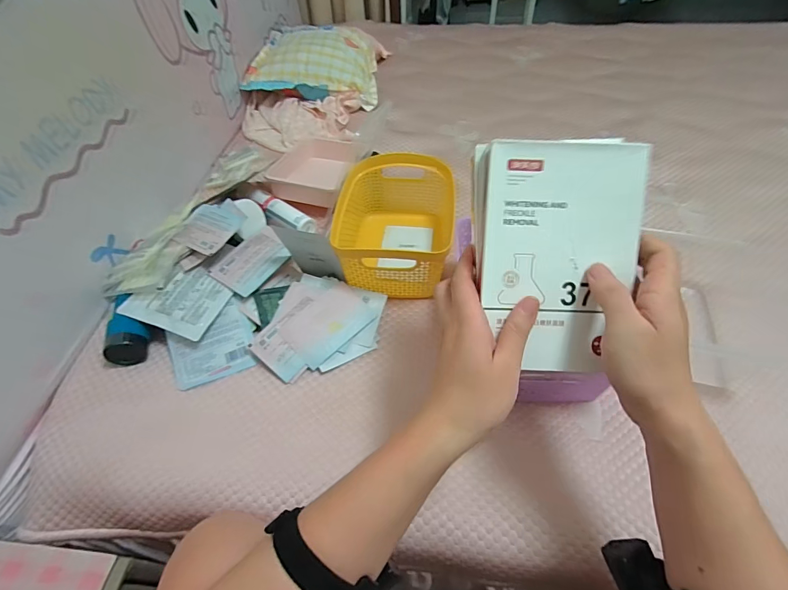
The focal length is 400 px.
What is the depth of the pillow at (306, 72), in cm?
101.0
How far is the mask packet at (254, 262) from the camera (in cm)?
59.4
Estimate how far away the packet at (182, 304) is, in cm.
54.8
